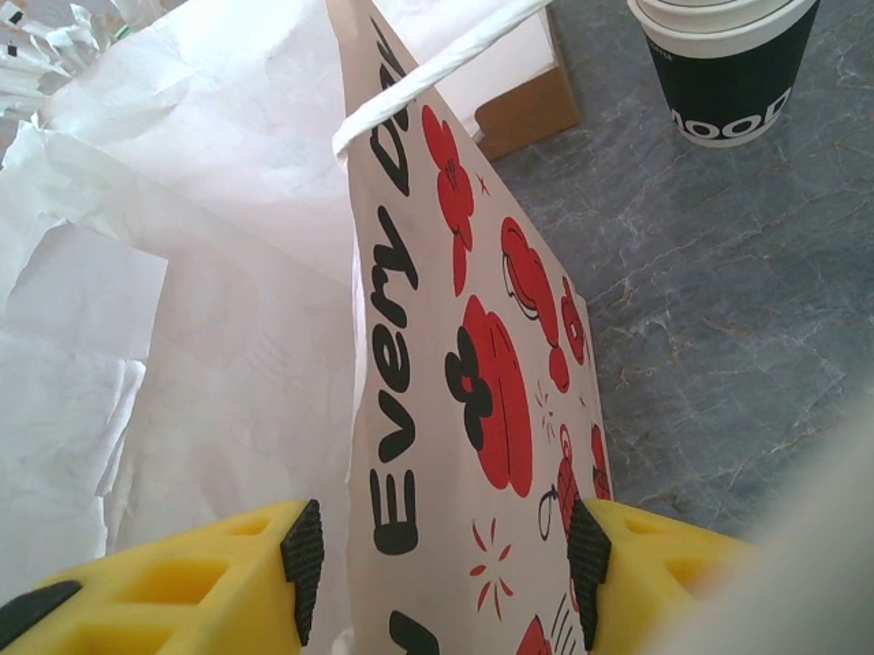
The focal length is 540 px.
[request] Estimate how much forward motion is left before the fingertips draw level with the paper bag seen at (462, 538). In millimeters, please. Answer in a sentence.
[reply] Ignoring sideways offset, the paper bag seen at (462, 538) is ahead of the fingertips along the gripper's axis by 8 mm.
